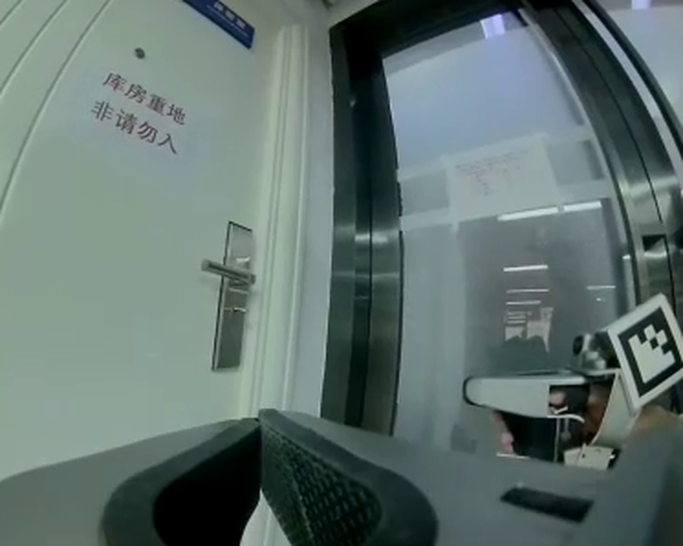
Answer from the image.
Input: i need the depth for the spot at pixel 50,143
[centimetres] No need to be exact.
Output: The spot at pixel 50,143 has a depth from the camera of 26 centimetres.
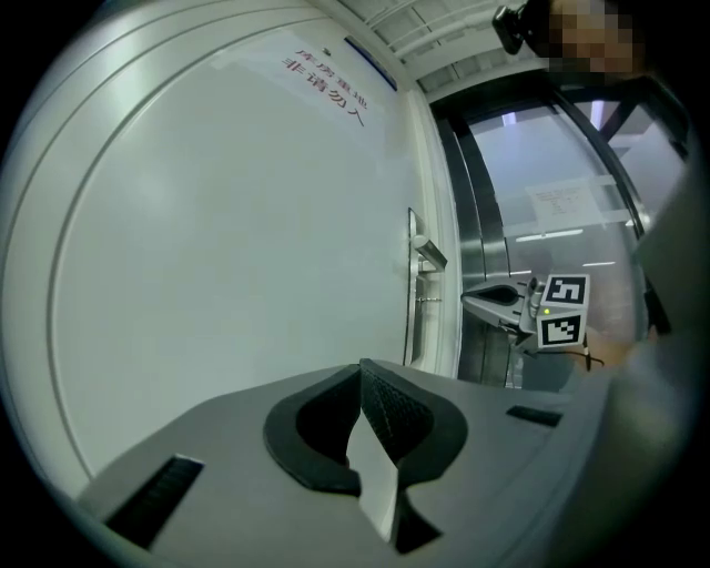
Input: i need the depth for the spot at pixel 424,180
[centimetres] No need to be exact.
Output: The spot at pixel 424,180 has a depth from the camera of 44 centimetres.
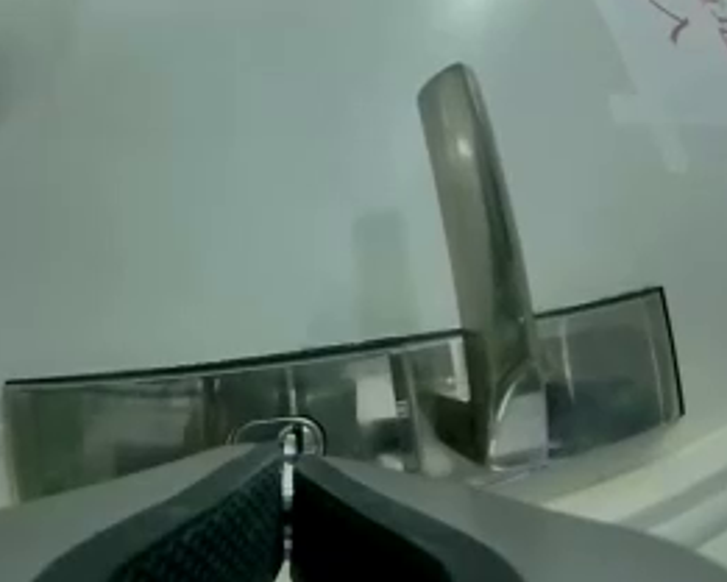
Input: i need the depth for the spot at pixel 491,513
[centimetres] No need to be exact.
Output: The spot at pixel 491,513 has a depth from the camera of 7 centimetres.
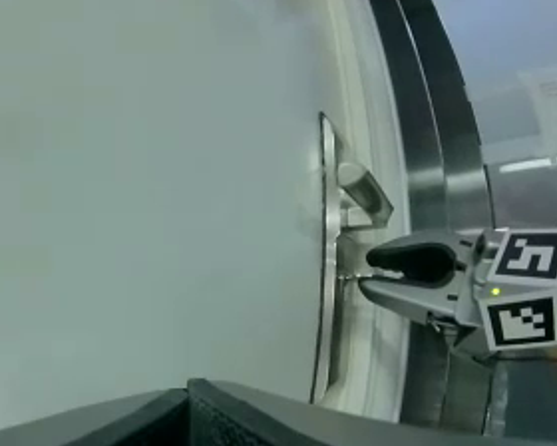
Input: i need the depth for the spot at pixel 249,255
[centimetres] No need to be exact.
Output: The spot at pixel 249,255 has a depth from the camera of 22 centimetres.
